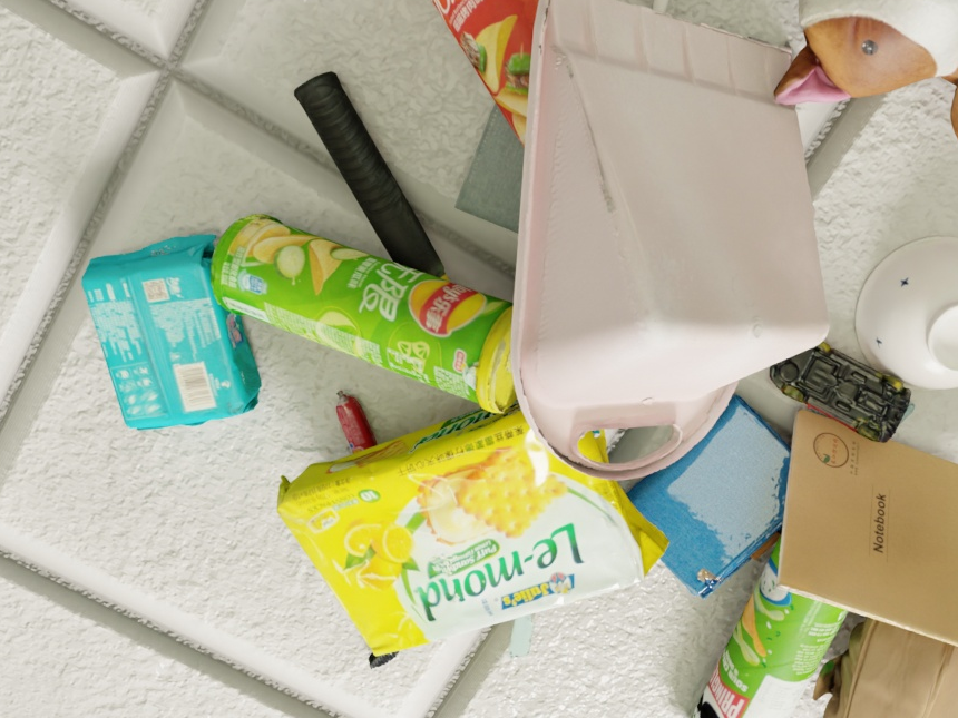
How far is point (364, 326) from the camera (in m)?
0.632
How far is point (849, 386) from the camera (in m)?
0.738
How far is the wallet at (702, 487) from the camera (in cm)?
77.6
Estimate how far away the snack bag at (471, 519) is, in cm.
72.0
